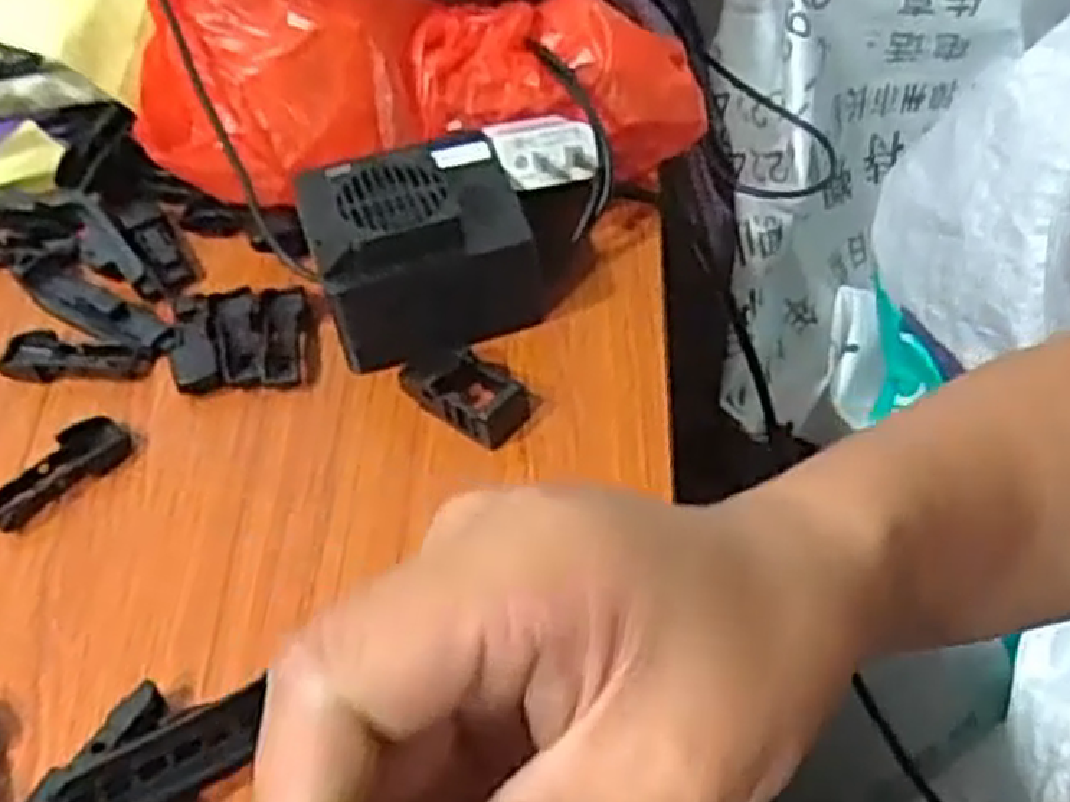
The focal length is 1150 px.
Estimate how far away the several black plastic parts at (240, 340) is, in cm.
43.0
